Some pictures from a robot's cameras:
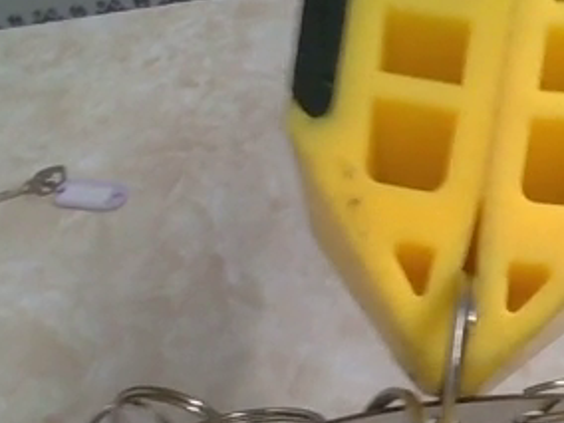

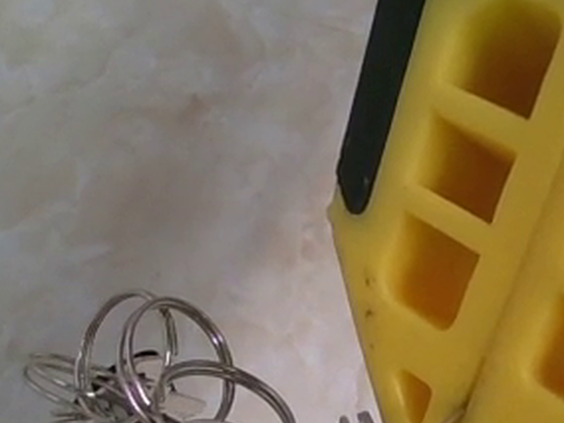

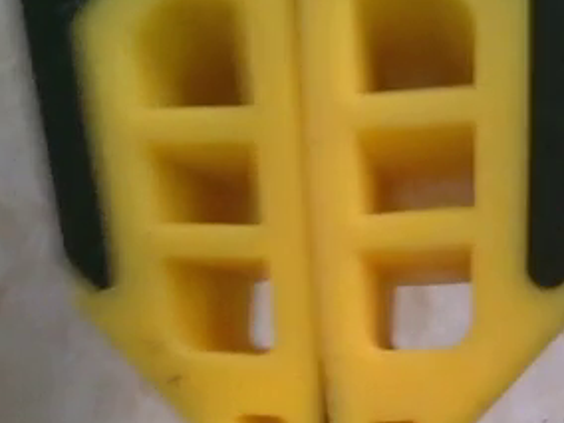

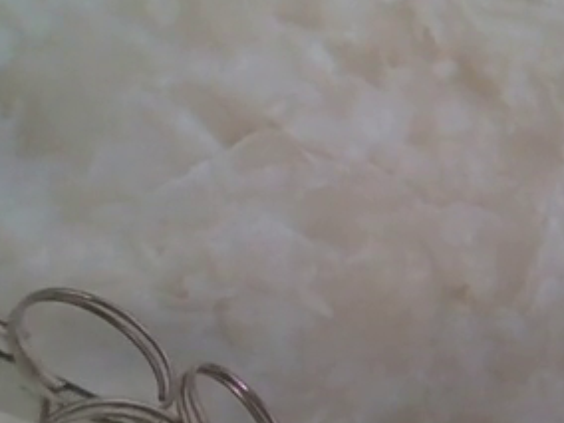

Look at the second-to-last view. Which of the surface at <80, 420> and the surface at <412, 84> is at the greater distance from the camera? It would be the surface at <80, 420>.
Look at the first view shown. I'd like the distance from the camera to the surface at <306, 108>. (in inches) Somewhere near 3.8 inches.
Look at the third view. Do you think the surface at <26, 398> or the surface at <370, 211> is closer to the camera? Pretty sure it's the surface at <370, 211>.
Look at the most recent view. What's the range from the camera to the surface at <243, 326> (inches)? It's about 13.6 inches away.
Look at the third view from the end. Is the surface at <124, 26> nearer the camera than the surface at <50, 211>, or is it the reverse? The surface at <50, 211>, it seems.
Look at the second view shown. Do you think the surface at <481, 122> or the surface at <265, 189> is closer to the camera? The surface at <481, 122> is nearer.
